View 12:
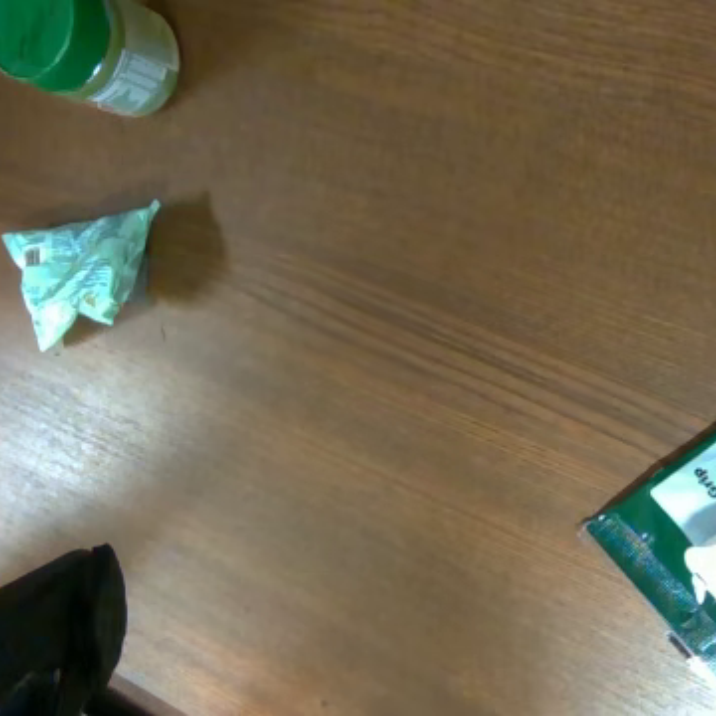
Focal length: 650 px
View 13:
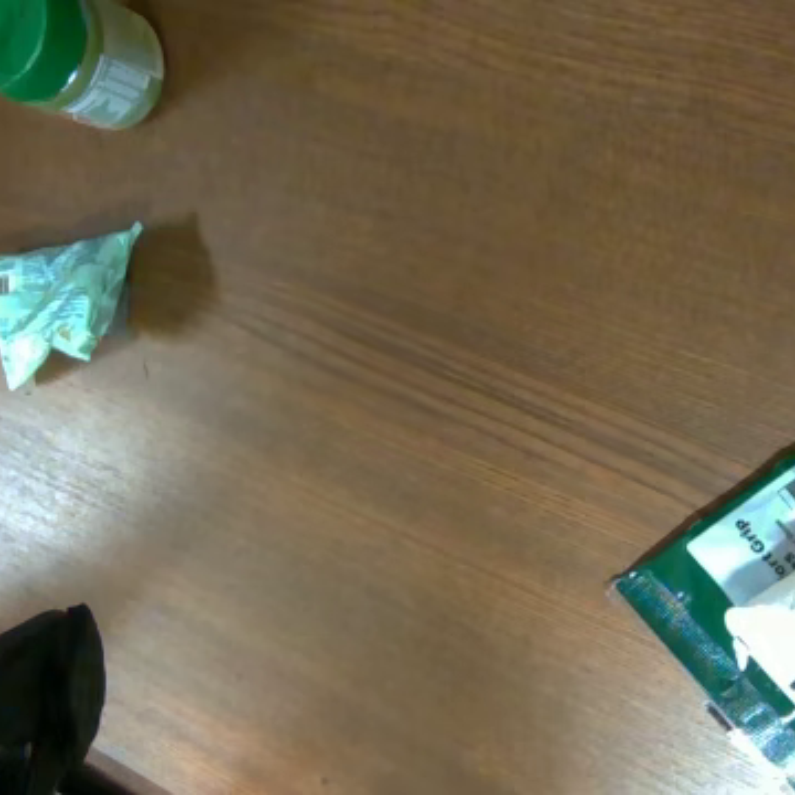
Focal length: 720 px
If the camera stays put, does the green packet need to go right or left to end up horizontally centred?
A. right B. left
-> A. right
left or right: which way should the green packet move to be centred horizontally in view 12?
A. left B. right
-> B. right
